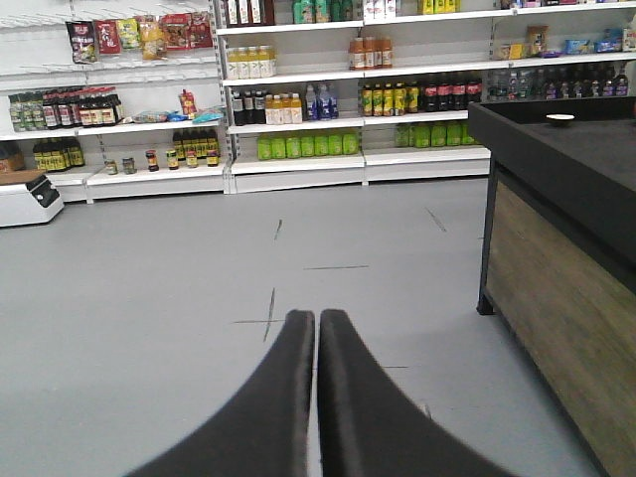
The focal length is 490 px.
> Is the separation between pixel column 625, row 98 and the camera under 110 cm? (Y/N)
N
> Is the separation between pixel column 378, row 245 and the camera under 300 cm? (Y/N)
Y
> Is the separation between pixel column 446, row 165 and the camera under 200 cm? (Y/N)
N
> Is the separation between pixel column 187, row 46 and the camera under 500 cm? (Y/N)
Y
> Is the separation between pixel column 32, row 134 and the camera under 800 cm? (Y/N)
Y
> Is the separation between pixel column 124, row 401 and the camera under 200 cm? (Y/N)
Y
